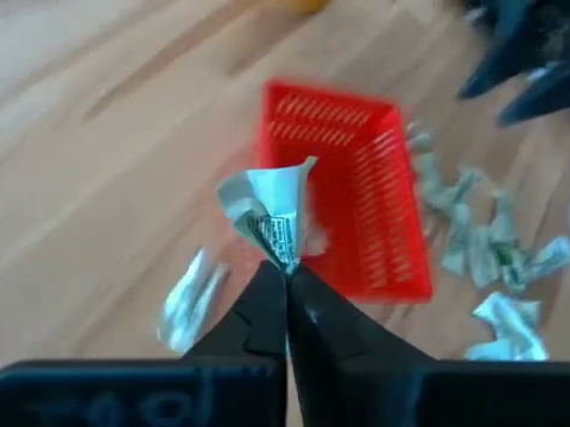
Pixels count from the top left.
Need the camera-distance difference: the spot at pixel column 229, row 91 minus the spot at pixel column 64, row 132. Use mm.
Around 63 millimetres deeper.
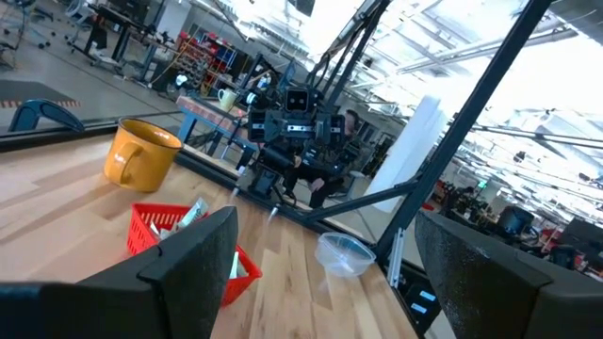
Need the camera-distance difference: the spot at pixel column 147, row 137 minus the spot at pixel column 208, row 283. Use mm.
Around 473 millimetres deeper.
